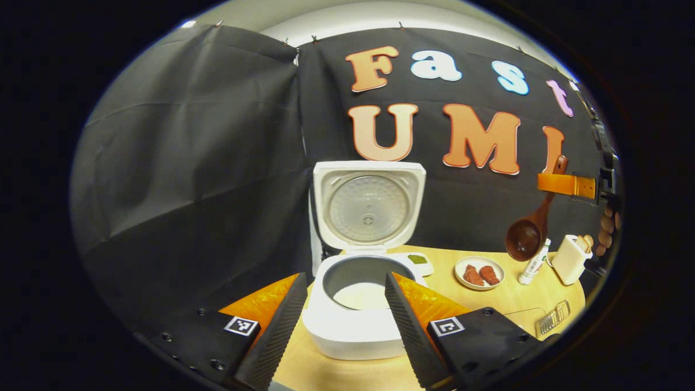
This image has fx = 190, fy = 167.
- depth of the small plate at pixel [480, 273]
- 44.4 centimeters
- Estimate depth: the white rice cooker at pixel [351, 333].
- 18.5 centimeters
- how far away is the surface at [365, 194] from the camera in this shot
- 39.5 centimeters
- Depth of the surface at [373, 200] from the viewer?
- 40.2 centimeters
